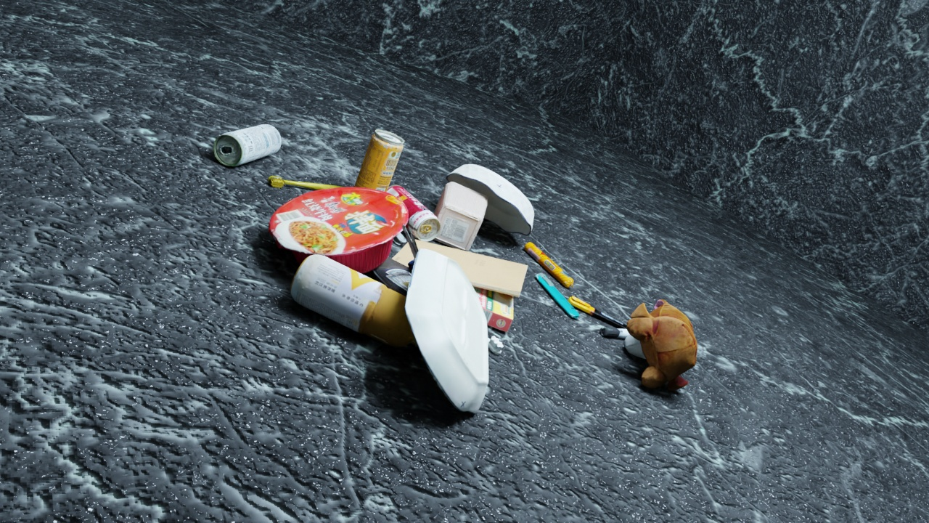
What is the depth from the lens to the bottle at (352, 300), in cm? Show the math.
Opposite edges: (293, 279), (413, 336)
Actual size across the view ~ 16.7 cm
Apparent size = sqrt((413 - 293)**2 + (336 - 279)**2) = 133 px
Focal length ~ 670 px
Distance from the camera = focal length * actual size / apparent size = 670 * 16.7 / 133 = 84.1 cm
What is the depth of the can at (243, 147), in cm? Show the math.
Opposite edges: (213, 155), (280, 134)
Actual size across the view ~ 12.5 cm
Apparent size = sqrt((280 - 213)**2 + (155 - 134)**2) = 70 px
Distance from the camera = focal length * actual size / apparent size = 670 * 12.5 / 70 = 119.6 cm
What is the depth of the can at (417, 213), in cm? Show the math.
Opposite edges: (396, 185), (430, 241)
Actual size across the view ~ 12.0 cm
Apparent size = sqrt((430 - 396)**2 + (241 - 185)**2) = 66 px
Distance from the camera = focal length * actual size / apparent size = 670 * 12.0 / 66 = 121.8 cm
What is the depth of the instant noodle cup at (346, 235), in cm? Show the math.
Opposite edges: (272, 213), (395, 236)
Actual size across the view ~ 17.6 cm
Apparent size = sqrt((395 - 272)**2 + (236 - 213)**2) = 125 px
Distance from the camera = focal length * actual size / apparent size = 670 * 17.6 / 125 = 94.3 cm
